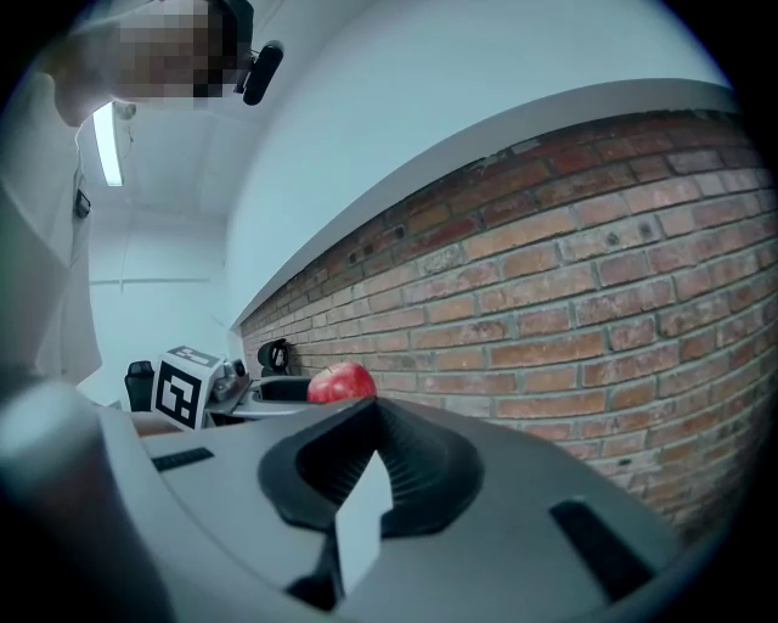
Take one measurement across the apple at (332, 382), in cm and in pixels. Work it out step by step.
Actual size: about 7.0 cm
Edges: (309, 385), (371, 377)
Apparent size = sqrt((371 - 309)^2 + (385 - 377)^2) = 63 px
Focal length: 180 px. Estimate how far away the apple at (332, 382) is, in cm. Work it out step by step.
Distance from the camera = focal length * actual size / apparent size = 180 * 7.0 / 63 = 20.0 cm
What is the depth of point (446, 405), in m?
0.405
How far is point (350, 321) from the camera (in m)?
0.607
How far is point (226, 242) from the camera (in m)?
1.963
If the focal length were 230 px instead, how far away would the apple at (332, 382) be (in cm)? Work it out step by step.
Distance from the camera = focal length * actual size / apparent size = 230 * 7.0 / 63 = 25.6 cm
